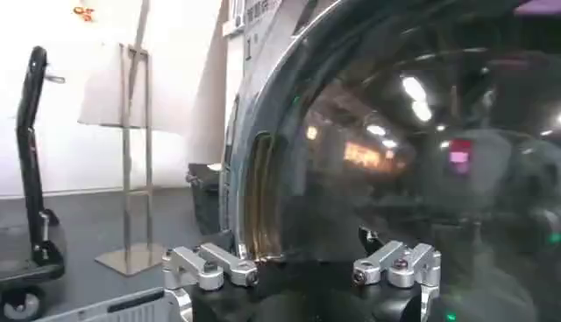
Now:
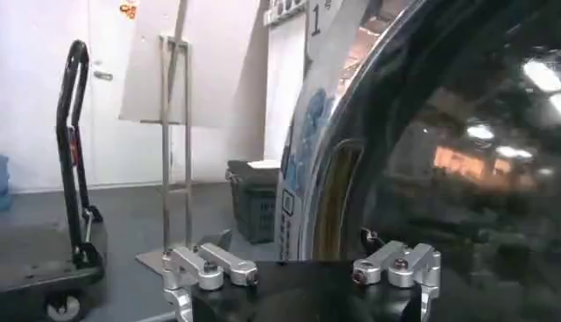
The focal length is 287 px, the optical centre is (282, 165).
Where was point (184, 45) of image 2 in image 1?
[144, 53]
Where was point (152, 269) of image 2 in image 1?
[113, 268]
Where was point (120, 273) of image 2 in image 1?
[79, 273]
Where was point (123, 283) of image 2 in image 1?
[82, 283]
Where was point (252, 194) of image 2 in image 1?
[210, 194]
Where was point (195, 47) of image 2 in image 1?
[153, 56]
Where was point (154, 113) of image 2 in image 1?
[115, 117]
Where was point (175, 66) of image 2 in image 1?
[136, 73]
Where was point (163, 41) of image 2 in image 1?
[123, 49]
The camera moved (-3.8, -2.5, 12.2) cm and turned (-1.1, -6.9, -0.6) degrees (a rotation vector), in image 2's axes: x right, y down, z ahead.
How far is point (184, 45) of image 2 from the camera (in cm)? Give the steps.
In image 1: (144, 53)
Lens distortion: small
With the camera's turn undone = (144, 53) rotated by (1.1, 6.9, 0.6) degrees = (185, 51)
Parallax in y = 51 - 45 = 6 px, too small to triangulate
Estimated depth ≈ 134.1 cm
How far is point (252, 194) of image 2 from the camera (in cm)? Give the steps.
In image 1: (210, 194)
Lens distortion: small
With the camera's turn undone = (210, 194) rotated by (1.1, 6.9, 0.6) degrees = (246, 187)
Parallax in y = 187 - 194 = -7 px, too small to triangulate
Estimated depth ≈ 146.4 cm
